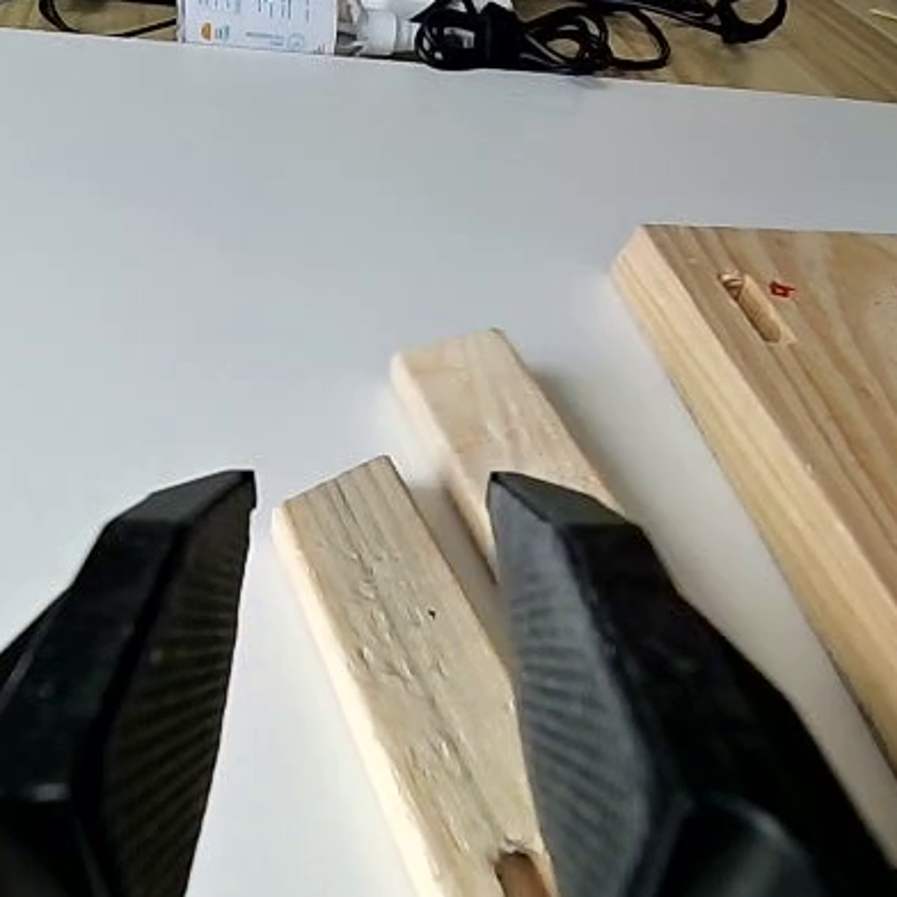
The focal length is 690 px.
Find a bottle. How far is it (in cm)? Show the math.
Position in the image: (227, 8)
Opposite edges: (177, 2), (413, 35)
Span in the image = sqrt((413 - 177)^2 + (35 - 2)^2) = 238 px
Actual span ≈ 13.2 cm
Depth = focal length * actual span / span in the image = 690 * 13.2 / 238 = 38.3 cm
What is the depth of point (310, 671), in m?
0.176
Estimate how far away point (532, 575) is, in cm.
8.3
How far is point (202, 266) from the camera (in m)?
0.270
